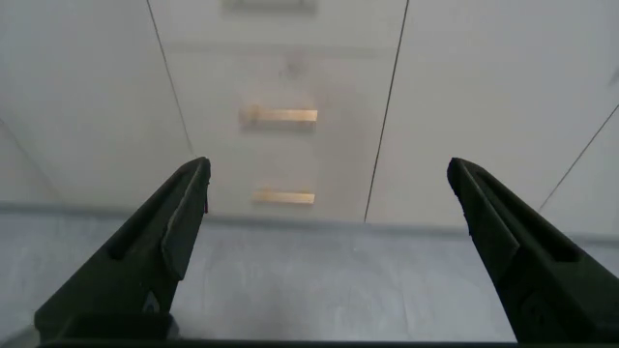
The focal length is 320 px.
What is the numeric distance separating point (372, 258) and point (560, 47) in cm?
58.3

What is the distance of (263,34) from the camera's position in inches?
20.54

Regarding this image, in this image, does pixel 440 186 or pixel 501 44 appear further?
pixel 440 186

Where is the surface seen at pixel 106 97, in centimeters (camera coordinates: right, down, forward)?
(-39.8, -14.9, 62.2)

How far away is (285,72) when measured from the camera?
1.863 feet

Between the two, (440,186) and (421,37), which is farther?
(440,186)

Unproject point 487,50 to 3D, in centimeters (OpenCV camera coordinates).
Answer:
(30.0, -20.4, 52.6)

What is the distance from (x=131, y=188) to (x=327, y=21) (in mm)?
645

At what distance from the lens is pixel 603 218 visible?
814mm

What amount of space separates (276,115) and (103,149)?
420mm

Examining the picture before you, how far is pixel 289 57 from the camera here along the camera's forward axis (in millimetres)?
548

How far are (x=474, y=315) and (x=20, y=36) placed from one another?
1.06m

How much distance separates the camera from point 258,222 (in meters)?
0.91

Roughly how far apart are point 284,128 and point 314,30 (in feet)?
0.68

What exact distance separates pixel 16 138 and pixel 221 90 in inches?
20.39

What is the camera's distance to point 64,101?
635 millimetres

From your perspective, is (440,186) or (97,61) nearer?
(97,61)

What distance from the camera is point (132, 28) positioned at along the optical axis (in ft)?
1.72

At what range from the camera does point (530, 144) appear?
0.66 metres

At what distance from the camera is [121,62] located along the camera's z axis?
22.35 inches

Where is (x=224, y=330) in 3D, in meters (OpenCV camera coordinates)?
(-0.192, 0.363, 0.726)
